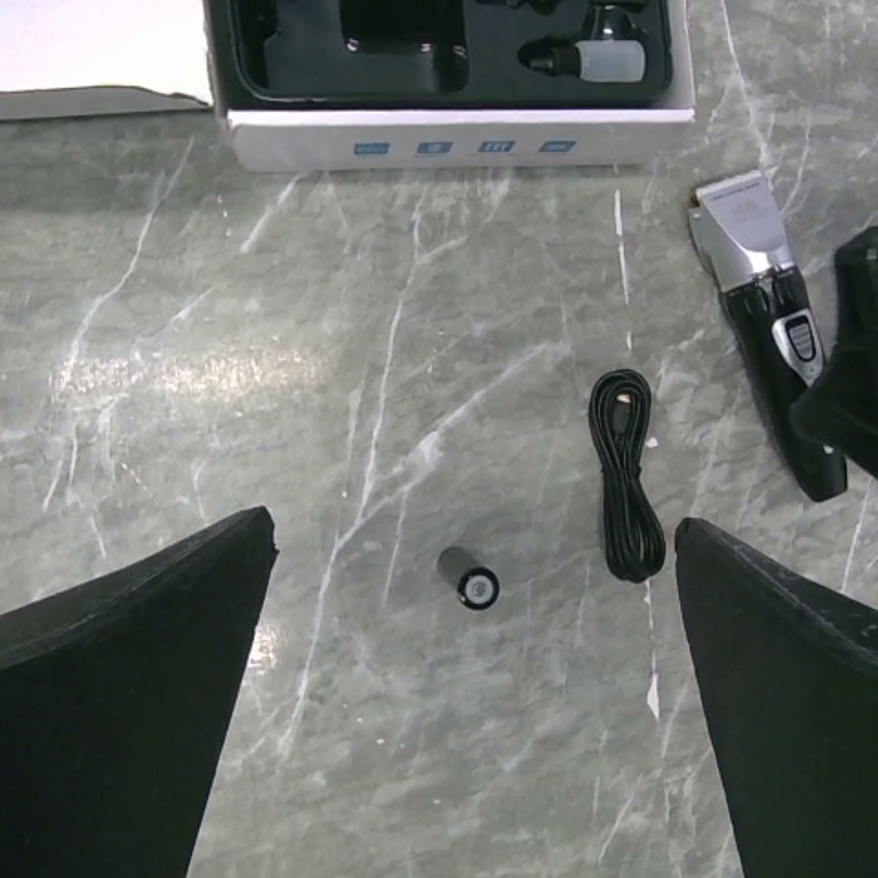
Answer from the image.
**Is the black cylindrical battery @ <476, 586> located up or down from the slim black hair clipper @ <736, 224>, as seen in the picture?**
Down.

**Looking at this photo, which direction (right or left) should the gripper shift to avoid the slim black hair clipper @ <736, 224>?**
Left.

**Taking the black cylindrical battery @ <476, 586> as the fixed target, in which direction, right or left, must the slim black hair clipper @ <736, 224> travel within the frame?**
Left.

